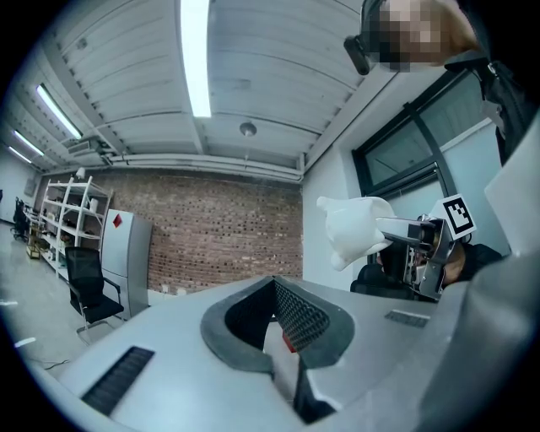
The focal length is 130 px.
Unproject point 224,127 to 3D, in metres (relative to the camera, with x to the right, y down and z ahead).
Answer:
(-0.666, -1.240, 1.545)

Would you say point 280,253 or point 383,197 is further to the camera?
point 280,253

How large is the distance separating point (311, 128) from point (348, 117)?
1.747 feet

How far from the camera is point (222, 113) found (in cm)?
131.4

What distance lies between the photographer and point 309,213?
2.104 m

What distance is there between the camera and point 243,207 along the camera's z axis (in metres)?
2.074

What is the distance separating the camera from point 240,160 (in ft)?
5.890

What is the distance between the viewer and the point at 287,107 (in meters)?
1.256

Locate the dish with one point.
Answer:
[359,229]

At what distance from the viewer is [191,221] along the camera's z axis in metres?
1.812

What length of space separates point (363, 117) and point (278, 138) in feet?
3.890

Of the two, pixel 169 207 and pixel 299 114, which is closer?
pixel 299 114

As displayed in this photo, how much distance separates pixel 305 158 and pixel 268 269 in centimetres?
199.7

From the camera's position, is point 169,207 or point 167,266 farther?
point 169,207

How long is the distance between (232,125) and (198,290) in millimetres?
2447

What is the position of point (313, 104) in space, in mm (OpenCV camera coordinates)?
(500, -1303, 1176)

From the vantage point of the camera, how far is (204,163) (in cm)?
178.8

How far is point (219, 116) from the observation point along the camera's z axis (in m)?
1.348
